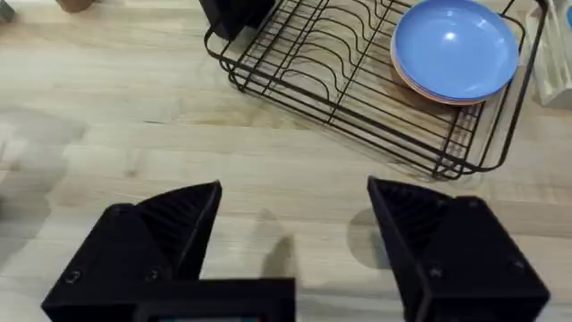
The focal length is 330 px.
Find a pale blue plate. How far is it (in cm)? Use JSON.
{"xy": [457, 46], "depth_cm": 49.9}
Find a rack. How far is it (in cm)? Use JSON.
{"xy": [357, 80], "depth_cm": 51.7}
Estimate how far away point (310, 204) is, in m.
0.446
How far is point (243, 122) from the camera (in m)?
0.495
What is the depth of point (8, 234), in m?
0.437
